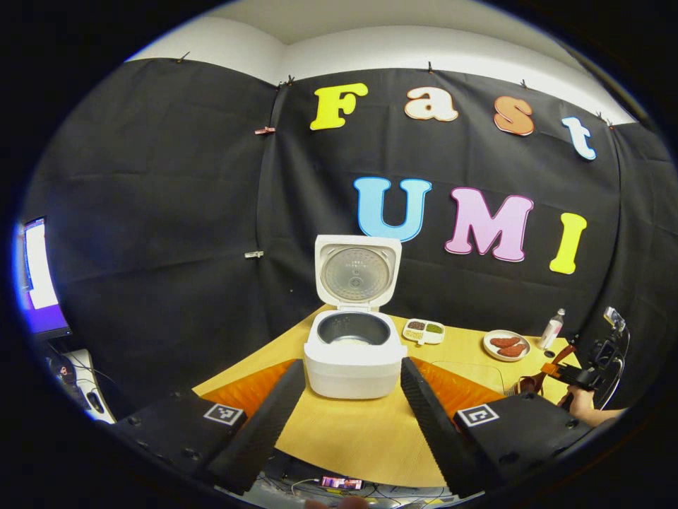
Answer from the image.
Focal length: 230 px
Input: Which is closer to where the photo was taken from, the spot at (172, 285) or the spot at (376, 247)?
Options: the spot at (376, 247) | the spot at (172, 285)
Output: the spot at (376, 247)
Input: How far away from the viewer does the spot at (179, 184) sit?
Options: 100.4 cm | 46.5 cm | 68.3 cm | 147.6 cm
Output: 68.3 cm
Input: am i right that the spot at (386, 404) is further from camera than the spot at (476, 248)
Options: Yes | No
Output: No
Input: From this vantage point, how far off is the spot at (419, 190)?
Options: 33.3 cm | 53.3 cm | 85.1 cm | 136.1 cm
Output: 85.1 cm
